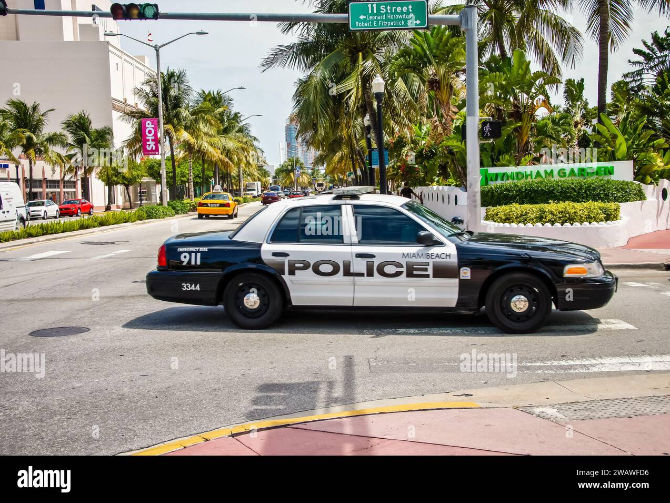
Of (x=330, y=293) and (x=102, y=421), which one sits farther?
(x=330, y=293)

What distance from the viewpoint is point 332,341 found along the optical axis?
7352mm

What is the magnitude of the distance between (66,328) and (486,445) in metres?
6.02

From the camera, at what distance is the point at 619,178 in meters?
18.6

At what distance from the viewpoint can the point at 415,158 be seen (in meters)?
27.3

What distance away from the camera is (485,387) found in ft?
18.2

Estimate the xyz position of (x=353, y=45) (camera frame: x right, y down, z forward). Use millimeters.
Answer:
(741, -8262, 25424)

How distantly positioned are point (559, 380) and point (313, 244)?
3346 millimetres

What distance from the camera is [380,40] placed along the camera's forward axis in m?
26.0

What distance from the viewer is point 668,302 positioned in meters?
9.31

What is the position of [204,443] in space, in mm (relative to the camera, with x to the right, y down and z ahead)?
(-899, 1320, 4361)

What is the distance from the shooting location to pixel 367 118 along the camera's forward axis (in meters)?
29.0

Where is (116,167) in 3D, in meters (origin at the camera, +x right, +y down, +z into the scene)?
(-21.45, -8.22, 62.13)

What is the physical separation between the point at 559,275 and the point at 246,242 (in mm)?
3794

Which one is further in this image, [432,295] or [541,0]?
[541,0]

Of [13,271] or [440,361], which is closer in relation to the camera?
[440,361]

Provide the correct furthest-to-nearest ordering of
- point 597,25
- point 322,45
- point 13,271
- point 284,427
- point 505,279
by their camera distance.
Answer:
1. point 322,45
2. point 597,25
3. point 13,271
4. point 505,279
5. point 284,427

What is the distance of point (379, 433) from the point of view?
4403 mm

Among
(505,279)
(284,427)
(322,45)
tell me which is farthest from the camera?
(322,45)

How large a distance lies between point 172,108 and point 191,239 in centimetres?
4170

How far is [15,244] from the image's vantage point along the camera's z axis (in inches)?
819

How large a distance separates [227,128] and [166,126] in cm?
2499

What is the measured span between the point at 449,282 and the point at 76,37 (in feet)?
271
